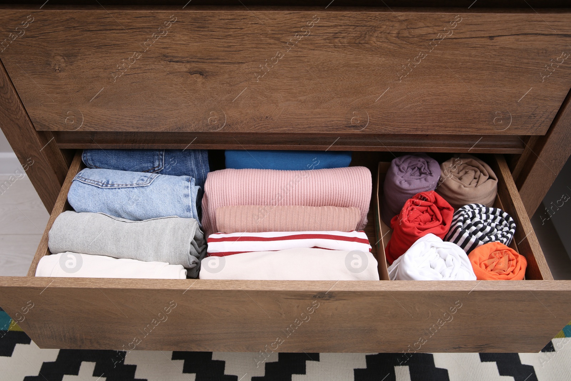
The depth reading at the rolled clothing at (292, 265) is 30.0 in.
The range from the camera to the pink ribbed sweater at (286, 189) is 33.8 in.
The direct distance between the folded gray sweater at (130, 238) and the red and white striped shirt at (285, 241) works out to 9.0 in.
